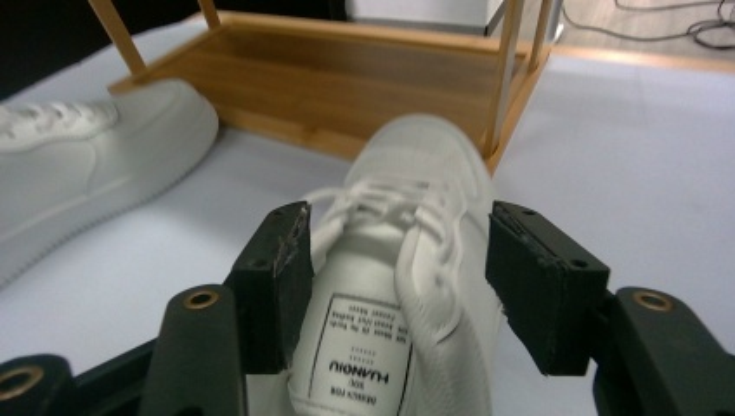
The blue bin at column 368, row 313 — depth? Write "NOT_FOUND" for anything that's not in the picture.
NOT_FOUND
How far away from the viewer does pixel column 241, row 186 sit?
approx. 12.5 in
Give the depth of the rack leg at column 507, row 78 relative to the camera. Write "NOT_FOUND" for anything that's not in the picture.
approx. 9.9 in
